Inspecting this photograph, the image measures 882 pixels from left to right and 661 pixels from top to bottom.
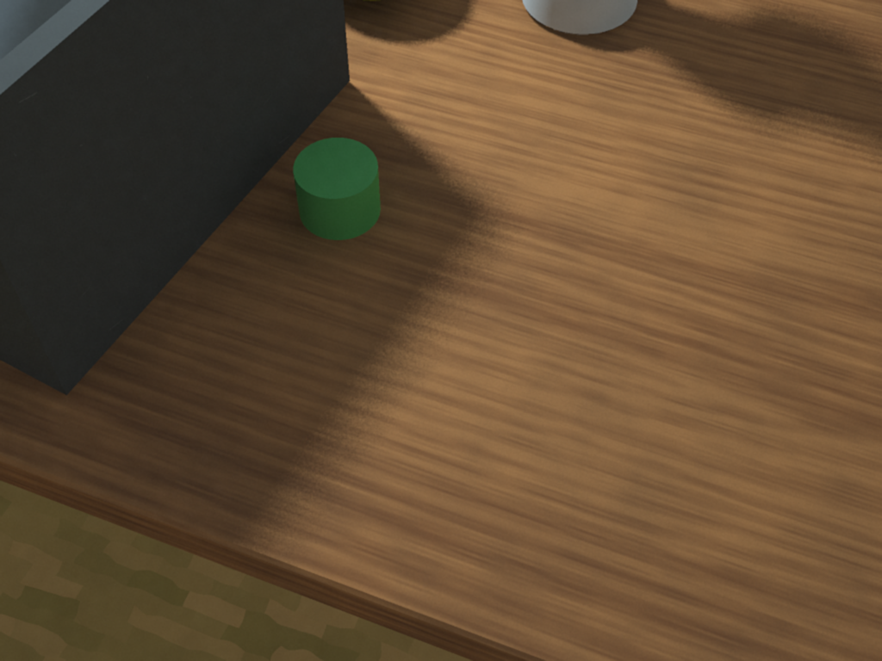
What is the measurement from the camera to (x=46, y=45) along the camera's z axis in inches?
17.52

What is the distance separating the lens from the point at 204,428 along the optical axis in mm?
541

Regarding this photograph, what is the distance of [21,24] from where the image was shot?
636 millimetres

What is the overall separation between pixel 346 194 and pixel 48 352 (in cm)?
16.8

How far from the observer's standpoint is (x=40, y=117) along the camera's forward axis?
1.488 ft

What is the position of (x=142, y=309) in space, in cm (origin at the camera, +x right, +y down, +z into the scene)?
(-15.3, -1.1, 58.0)

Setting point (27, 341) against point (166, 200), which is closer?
point (27, 341)

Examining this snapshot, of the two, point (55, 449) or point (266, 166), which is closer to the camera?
point (55, 449)

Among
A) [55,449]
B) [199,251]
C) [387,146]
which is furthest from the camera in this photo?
[387,146]

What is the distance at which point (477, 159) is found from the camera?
2.121 feet

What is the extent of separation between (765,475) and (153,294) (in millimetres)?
317

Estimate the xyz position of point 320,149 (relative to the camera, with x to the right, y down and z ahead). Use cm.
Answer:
(-6.4, -9.7, 60.5)

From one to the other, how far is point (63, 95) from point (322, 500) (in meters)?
0.21

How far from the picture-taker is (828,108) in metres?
0.67

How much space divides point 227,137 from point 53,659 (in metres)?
0.71

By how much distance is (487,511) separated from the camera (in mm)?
515

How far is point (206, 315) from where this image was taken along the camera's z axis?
580mm

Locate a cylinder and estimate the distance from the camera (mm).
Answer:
(338, 188), 589 mm
